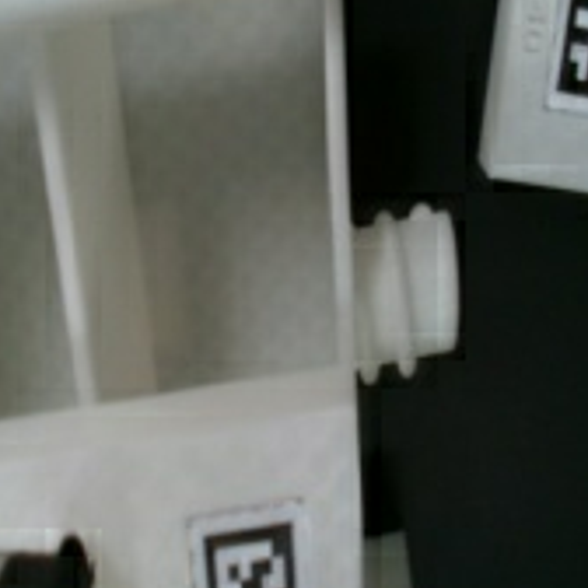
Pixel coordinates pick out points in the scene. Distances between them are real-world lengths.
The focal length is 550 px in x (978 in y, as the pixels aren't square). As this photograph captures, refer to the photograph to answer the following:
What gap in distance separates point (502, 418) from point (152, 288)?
0.114 metres

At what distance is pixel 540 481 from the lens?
181 millimetres

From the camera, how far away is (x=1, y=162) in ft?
0.549

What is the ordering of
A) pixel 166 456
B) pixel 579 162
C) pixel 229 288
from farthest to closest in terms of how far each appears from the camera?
pixel 229 288
pixel 579 162
pixel 166 456

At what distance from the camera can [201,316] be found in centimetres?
17.3

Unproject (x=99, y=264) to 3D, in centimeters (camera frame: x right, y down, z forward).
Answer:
(-4.9, -0.4, 14.3)

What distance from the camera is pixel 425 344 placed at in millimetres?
133

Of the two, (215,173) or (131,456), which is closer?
(131,456)

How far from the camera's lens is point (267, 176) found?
0.538 ft

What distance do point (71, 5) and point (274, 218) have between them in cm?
7.3

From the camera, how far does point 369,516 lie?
0.610ft

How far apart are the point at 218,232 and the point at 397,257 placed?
0.199 ft

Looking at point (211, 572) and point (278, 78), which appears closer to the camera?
point (211, 572)

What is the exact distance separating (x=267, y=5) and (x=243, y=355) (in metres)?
0.060

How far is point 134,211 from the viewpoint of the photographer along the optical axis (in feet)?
0.549

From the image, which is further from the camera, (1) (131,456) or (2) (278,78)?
(2) (278,78)

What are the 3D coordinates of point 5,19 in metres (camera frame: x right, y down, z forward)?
(-0.053, -0.029, 0.107)

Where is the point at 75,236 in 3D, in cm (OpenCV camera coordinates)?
(-5.0, -0.7, 13.1)

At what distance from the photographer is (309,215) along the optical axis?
166mm

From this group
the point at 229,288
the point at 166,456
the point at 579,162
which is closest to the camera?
the point at 166,456

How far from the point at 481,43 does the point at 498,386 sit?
62 mm

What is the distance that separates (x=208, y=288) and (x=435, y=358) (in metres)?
0.073

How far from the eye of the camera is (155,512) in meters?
0.125
